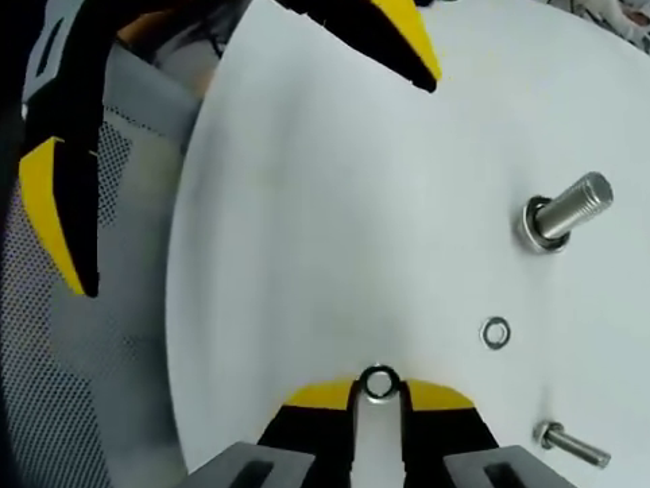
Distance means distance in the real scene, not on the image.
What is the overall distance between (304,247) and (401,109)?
11.7cm

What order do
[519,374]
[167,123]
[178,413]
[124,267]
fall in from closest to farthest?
[519,374] → [178,413] → [124,267] → [167,123]

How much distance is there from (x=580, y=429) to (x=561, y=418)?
24 mm

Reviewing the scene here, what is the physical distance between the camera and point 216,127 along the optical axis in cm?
20.4

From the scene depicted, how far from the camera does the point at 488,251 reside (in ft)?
0.47

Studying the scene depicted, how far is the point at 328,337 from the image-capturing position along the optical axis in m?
0.15

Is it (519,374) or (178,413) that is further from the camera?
(178,413)

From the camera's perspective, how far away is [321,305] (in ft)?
0.50

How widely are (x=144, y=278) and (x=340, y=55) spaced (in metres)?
0.24

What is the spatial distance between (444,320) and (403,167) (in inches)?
3.69

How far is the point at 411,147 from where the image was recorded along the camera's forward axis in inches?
6.70

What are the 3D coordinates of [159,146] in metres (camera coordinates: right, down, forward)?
(-0.145, -0.084, 0.208)

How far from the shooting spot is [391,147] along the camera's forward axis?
0.565 feet

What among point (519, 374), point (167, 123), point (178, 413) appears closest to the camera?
point (519, 374)

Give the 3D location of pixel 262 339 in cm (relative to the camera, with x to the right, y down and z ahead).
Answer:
(-3.6, 5.3, 15.3)

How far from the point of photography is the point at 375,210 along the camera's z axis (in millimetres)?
162

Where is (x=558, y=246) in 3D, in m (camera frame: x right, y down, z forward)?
(0.130, 0.000, 0.121)

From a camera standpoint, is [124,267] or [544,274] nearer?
[544,274]

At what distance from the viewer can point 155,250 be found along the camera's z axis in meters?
0.20

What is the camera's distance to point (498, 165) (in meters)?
0.16

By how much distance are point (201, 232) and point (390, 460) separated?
0.18 metres

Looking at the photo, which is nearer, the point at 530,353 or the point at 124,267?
the point at 530,353

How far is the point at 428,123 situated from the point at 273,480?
7.97 inches
